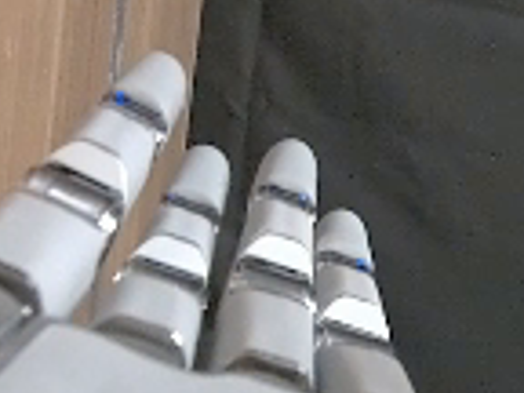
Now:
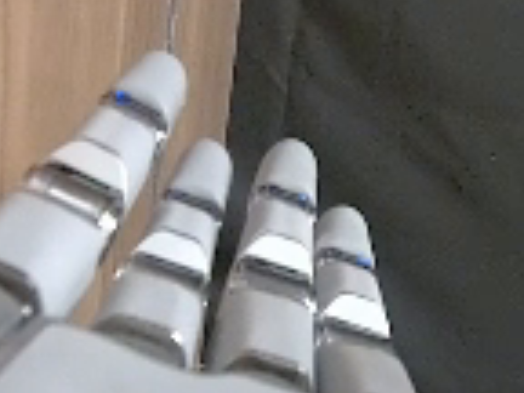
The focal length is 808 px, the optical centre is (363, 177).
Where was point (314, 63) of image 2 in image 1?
[275, 94]
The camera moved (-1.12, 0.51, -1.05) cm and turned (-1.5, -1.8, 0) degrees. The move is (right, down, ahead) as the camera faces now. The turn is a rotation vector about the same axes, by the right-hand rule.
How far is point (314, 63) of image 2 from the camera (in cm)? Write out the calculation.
Same point in image 1: (275, 94)
Lens distortion: small, but non-square pixels can throw off triangulation
Depth by eye ≈ 66.9 cm
